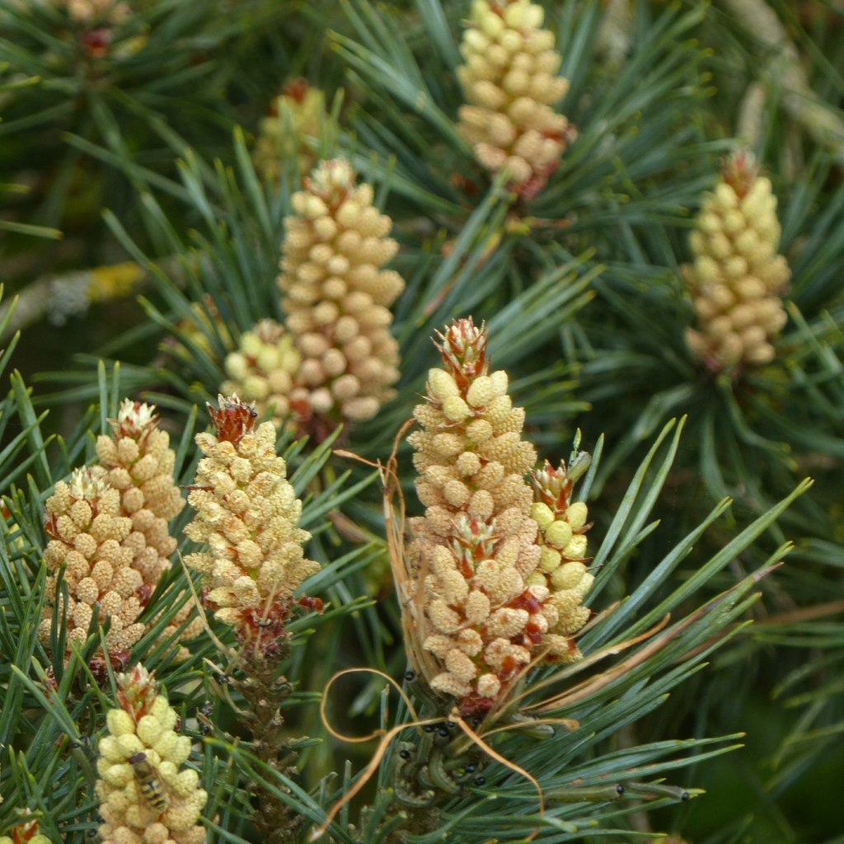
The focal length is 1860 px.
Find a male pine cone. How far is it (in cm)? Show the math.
Pixel: (479, 532)
Edge pixels: (461, 319), (492, 704)
Size in pixels = √((492 - 461)² + (704 - 319)²) = 386 px
True size ≈ 5.7 cm
Distance = focal length · true size / size in pixels = 1860 · 5.7 / 386 = 27.5 cm
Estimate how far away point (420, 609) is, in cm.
27.4
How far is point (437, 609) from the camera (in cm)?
26.8
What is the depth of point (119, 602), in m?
0.294
